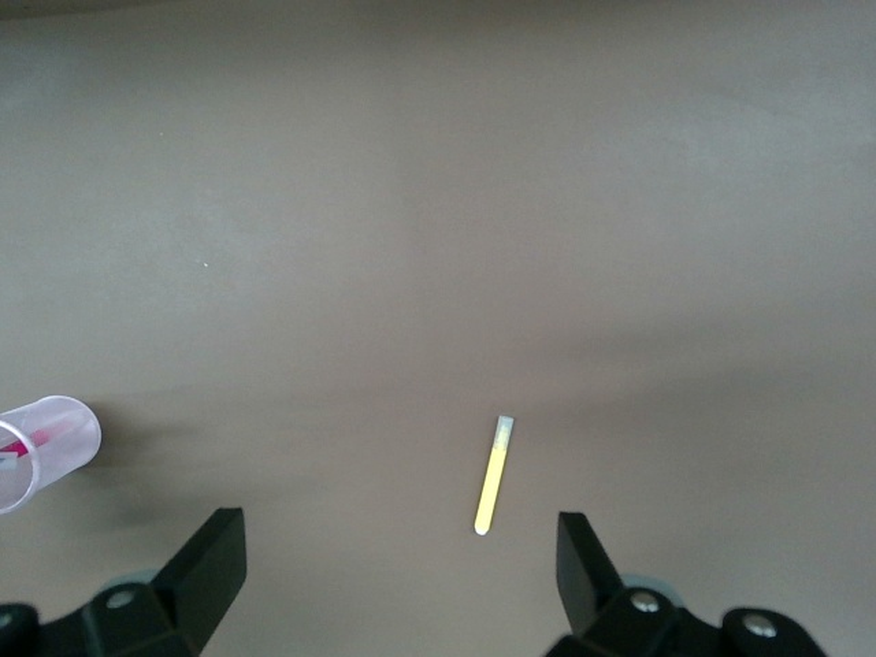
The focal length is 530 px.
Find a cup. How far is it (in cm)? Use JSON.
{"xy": [41, 445], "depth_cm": 47.4}
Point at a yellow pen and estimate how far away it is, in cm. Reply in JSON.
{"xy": [492, 474], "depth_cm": 57.4}
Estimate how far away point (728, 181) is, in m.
0.542
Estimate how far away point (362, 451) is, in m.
0.571
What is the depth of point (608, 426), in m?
0.572
